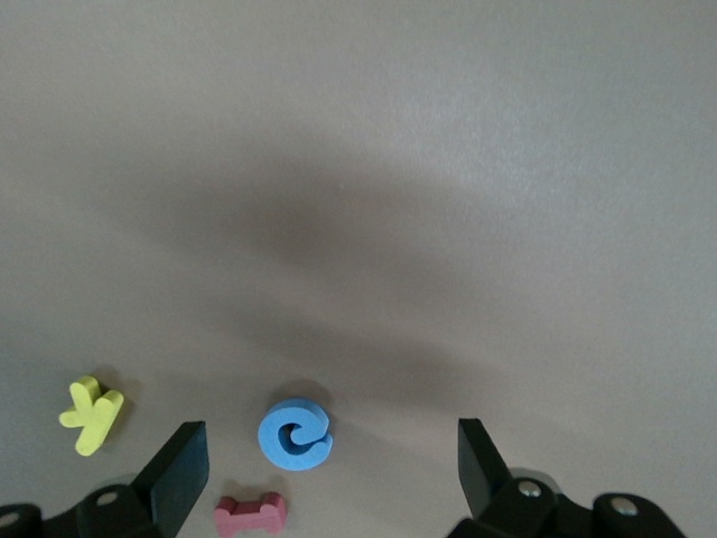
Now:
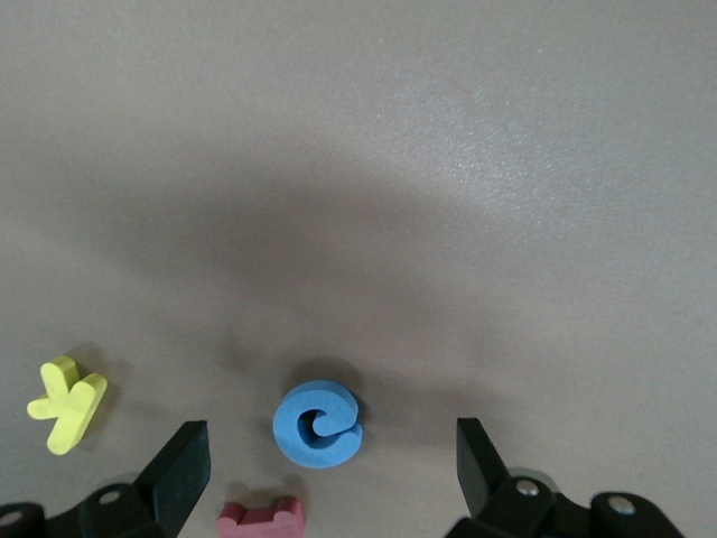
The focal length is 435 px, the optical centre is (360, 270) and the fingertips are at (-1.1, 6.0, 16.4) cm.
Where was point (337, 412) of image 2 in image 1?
[310, 425]
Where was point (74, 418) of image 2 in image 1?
[97, 427]
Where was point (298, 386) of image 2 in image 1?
[278, 403]
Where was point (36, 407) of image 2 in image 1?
[66, 417]
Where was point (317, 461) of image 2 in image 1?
[295, 464]
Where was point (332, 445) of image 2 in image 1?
[306, 452]
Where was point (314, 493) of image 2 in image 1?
[293, 490]
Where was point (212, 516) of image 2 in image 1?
[210, 506]
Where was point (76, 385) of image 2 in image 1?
[98, 400]
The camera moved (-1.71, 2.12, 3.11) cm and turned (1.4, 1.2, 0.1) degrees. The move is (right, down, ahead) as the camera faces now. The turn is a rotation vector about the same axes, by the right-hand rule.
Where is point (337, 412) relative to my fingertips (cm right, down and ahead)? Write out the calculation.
In image 1: (310, 425)
Lens distortion: small
Without the rotation = (310, 425) rotated by (-1.4, -1.2, -0.1) degrees = (301, 438)
Disparity in x = 301 - 337 = -36 px
Pixels from centre = 301 - 360 = -59 px
Depth = (focal length * move right - pixels from centre * move ahead) / disparity = (435 * (-1.71) - (-59) * 3.11) / (-36) = (-743.85 - (-183.49)) / (-36) = -560.36 / (-36) = 15.6 cm
Right of the camera = (x - centre x) * depth / focal length = (337 - 360) * 15.6 / 435 = -0.8 cm
Down from the camera = (y - centre y) * depth / focal length = (412 - 270) * 15.6 / 435 = 5.1 cm
From the fingertips = (right, down, depth) - fingertips = (-0.8, 5.1, 15.6) - (-1.1, 6.0, 16.4) = (0.3, -0.9, -0.8) cm
Between the fingers? yes
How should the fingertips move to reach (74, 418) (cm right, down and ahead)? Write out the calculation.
In image 1: (97, 427)
Lens distortion: small
Without the rotation = (97, 427) rotated by (-1.4, -1.2, -0.1) degrees = (82, 442)
Disparity in y = 442 - 418 = 24 px
Pixels from centre = 442 - 270 = 172 px
Depth = (focal length * move down - pixels from centre * move ahead) / disparity = (435 * 2.12 - 172 * 3.11) / 24 = (922.2 - 534.92) / 24 = 387.28 / 24 = 16.1 cm
Right of the camera = (x - centre x) * depth / focal length = (74 - 360) * 16.1 / 435 = -10.6 cm
Down from the camera = (y - centre y) * depth / focal length = (418 - 270) * 16.1 / 435 = 5.5 cm
From the fingertips = (right, down, depth) - fingertips = (-10.6, 5.5, 16.1) - (-1.1, 6.0, 16.4) = (-9.5, -0.5, -0.3) cm
Between the fingers? no
